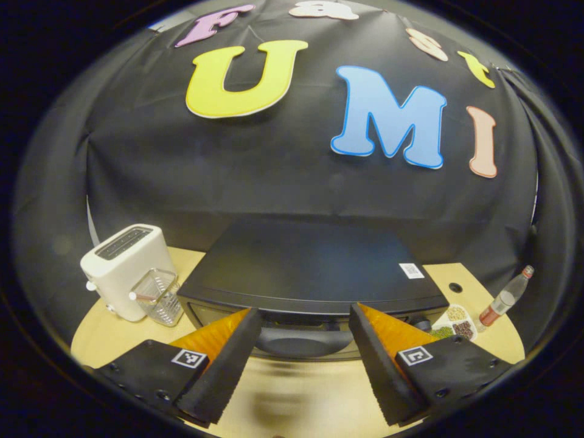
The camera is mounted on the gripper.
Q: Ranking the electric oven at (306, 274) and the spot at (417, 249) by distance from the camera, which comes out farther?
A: The spot at (417, 249)
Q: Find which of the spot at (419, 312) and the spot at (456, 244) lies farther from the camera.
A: The spot at (456, 244)
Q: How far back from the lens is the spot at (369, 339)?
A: Around 86 mm
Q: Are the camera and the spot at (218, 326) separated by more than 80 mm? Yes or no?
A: Yes
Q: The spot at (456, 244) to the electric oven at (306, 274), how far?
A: Around 667 mm
